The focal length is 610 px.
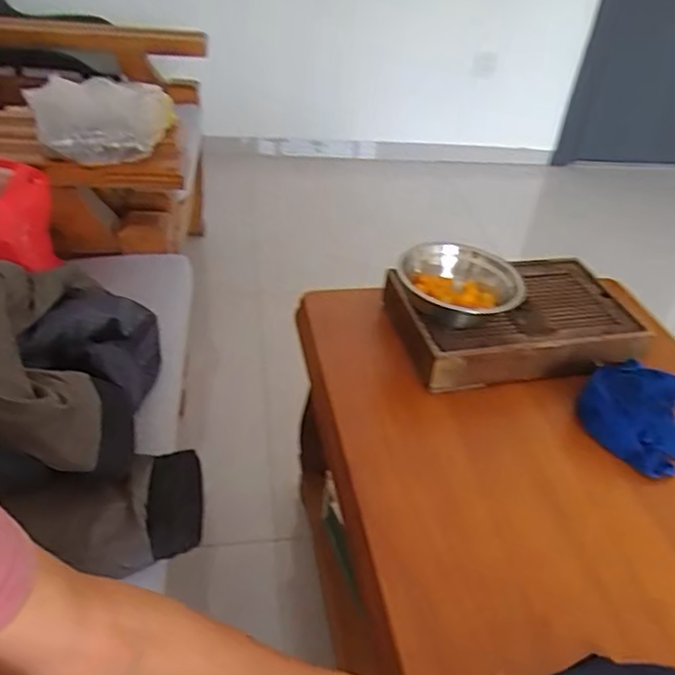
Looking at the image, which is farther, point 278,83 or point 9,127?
point 278,83

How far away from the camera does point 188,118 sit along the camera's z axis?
1.676m

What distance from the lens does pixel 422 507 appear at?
2.207 ft

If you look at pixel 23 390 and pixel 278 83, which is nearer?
pixel 23 390

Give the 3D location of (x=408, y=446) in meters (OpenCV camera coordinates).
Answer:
(0.085, 0.130, 0.728)

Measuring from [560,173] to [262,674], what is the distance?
2.670 metres

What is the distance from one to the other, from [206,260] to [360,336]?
3.479 ft

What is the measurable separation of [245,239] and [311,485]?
1.060m

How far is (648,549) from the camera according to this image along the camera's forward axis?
0.646 meters

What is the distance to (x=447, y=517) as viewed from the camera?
0.668 meters

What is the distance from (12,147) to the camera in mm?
979

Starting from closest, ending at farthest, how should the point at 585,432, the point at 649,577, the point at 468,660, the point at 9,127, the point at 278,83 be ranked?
the point at 468,660 → the point at 649,577 → the point at 585,432 → the point at 9,127 → the point at 278,83

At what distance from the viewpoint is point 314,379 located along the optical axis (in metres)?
0.843

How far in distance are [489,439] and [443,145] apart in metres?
2.087

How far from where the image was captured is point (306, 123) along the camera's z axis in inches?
91.39

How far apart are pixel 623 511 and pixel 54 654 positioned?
1.960 feet

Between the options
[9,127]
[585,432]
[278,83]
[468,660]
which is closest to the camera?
[468,660]

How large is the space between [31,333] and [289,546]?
634 mm

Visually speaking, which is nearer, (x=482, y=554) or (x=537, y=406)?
(x=482, y=554)

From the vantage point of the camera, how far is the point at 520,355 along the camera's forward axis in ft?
2.623

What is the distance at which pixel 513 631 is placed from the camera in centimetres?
58.0

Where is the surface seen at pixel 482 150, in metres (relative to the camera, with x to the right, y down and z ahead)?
(0.618, -0.795, 2.601)

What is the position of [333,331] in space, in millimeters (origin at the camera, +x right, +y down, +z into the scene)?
(-5, -8, 885)
